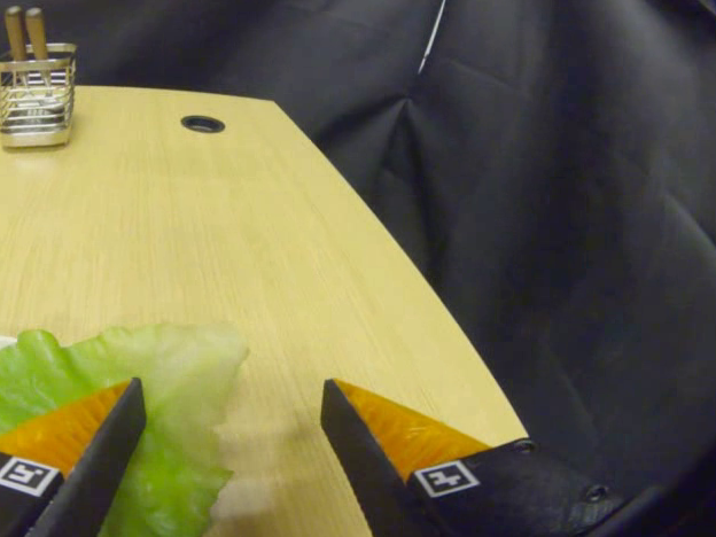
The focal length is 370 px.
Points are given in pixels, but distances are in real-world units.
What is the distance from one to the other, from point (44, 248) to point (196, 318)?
0.374 feet

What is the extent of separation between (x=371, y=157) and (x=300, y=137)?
15.78 inches

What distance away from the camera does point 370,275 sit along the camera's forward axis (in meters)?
0.285

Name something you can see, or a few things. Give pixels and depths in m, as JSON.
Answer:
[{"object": "green lettuce leaf", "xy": [163, 406], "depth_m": 0.135}]

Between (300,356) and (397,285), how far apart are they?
0.116m

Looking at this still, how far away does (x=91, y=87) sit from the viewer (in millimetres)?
382

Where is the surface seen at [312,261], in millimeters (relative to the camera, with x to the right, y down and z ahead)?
(-33, -6, 270)

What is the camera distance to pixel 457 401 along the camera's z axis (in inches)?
8.82

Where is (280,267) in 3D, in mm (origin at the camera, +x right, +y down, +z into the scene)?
(-53, 0, 251)

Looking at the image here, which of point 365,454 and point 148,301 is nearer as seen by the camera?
point 365,454

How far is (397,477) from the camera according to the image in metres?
0.087

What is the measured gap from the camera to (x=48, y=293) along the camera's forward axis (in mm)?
151

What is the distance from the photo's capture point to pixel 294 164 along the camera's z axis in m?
0.376

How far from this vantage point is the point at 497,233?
0.664 meters

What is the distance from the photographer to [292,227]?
0.289 meters

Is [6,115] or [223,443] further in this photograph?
[6,115]

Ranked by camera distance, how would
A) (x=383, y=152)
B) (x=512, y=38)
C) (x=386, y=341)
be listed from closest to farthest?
1. (x=386, y=341)
2. (x=512, y=38)
3. (x=383, y=152)

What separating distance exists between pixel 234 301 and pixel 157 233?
3.15 inches
